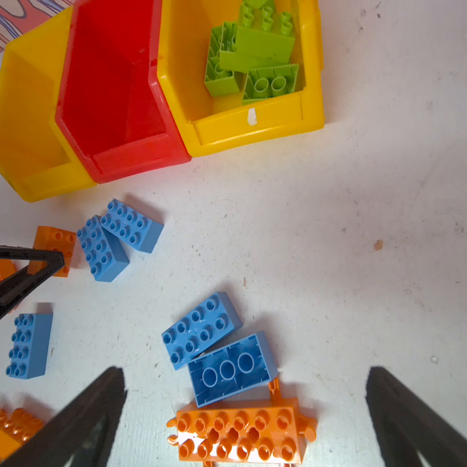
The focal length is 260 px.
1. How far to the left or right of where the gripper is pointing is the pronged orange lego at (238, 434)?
0.006 metres to the left
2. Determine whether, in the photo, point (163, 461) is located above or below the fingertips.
Below
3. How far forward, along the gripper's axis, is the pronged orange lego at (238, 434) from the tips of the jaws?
About 0.046 metres
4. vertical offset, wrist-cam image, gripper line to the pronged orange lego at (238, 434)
0.118 metres down
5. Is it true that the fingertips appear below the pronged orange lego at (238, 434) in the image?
No
